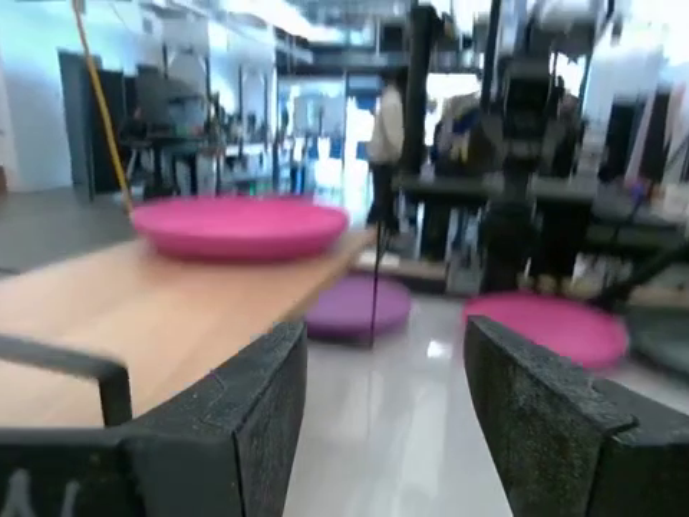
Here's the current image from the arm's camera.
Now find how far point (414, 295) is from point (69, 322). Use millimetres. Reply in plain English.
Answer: The 3D distance between point (69, 322) and point (414, 295) comes to 554 millimetres.
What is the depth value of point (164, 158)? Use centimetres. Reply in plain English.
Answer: Point (164, 158) sits 410.8 centimetres from the camera.
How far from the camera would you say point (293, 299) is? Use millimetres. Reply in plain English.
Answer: The range from the camera to point (293, 299) is 321 millimetres.
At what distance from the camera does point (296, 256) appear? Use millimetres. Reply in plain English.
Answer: Looking through the camera, point (296, 256) is about 415 millimetres away.
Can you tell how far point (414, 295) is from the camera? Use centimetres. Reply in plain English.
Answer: Measured from the camera, point (414, 295) is 75.3 centimetres away.
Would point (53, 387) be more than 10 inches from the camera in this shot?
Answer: No
